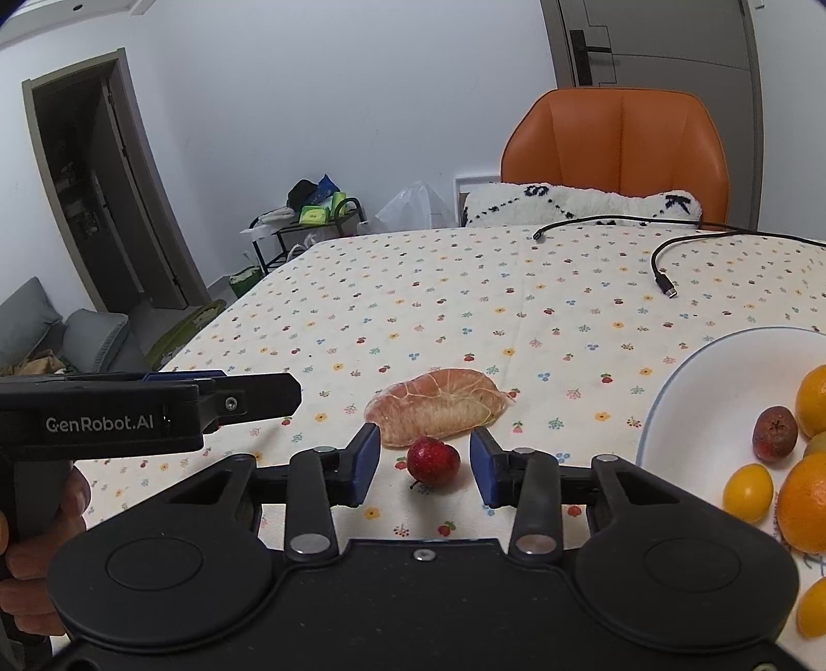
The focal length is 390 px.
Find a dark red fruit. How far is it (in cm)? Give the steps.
Location: (434, 462)
Edge pixels: (407, 451), (456, 473)
Size in pixels = √((456 − 407)² + (473 − 451)²) = 54 px
Actual size ≈ 2.5 cm
Depth = focal length × actual size ÷ size in pixels = 390 × 2.5 ÷ 54 = 18.1 cm
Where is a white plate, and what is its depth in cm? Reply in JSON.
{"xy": [695, 441], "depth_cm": 13.6}
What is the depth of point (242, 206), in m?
2.111
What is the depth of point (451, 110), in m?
1.422
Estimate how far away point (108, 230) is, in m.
2.434
